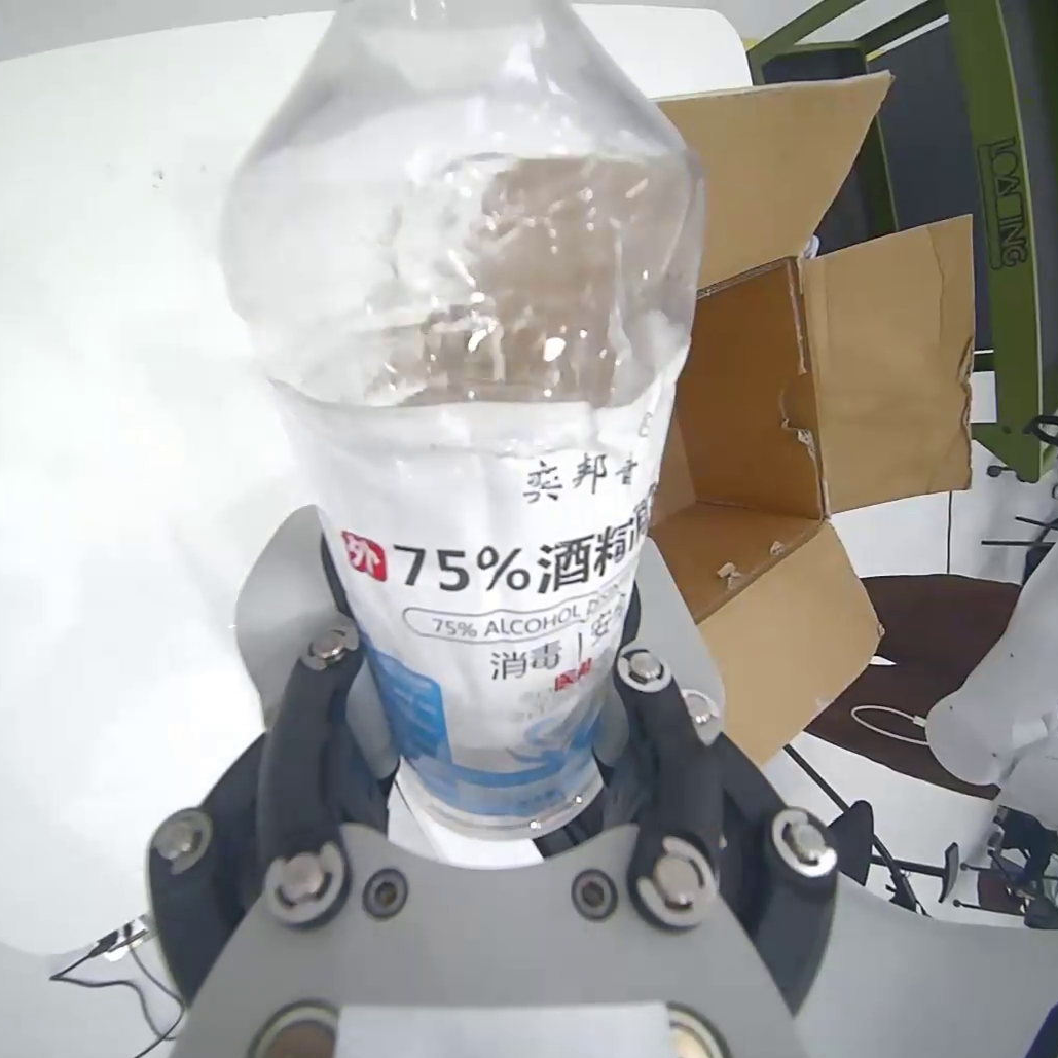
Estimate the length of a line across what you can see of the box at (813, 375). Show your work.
True size ≈ 43.4 cm
Edge pixels: (807, 724), (819, 82)
Size in the image = √((819 - 807)² + (724 - 82)²) = 642 px
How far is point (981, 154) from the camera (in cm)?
54.9
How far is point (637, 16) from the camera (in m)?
0.440
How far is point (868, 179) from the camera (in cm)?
91.1
